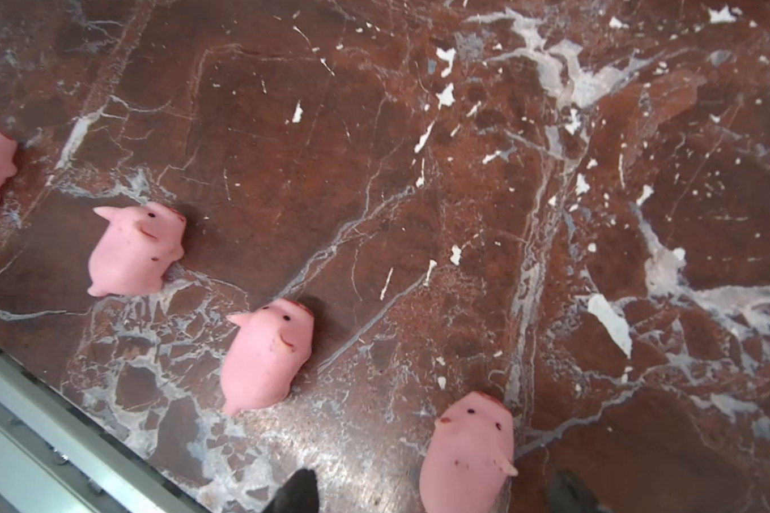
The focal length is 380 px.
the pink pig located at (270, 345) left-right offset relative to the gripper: left 6 centimeters
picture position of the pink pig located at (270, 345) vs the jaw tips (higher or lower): higher
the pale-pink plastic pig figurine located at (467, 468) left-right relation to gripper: right
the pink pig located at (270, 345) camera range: 16 centimeters
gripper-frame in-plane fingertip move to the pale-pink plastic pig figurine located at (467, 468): right 2 centimeters, down 4 centimeters
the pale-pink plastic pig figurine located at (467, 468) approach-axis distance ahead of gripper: 3 centimeters
